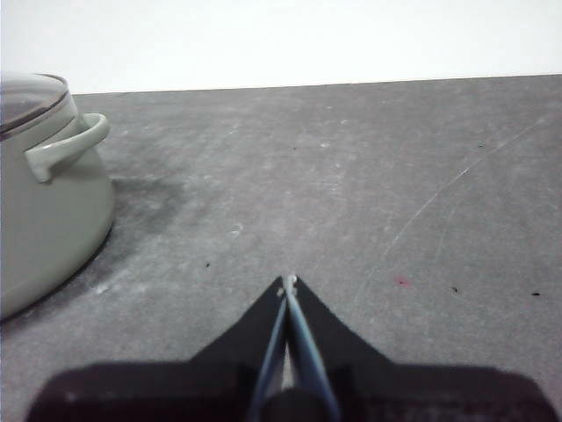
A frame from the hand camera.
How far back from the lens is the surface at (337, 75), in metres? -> About 0.749m.
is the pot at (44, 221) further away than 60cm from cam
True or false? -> False.
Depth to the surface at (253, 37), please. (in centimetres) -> About 74.3cm.
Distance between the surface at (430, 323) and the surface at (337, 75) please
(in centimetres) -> About 58.6cm.
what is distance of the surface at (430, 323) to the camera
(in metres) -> About 0.265m.
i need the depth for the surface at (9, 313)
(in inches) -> About 11.4in.
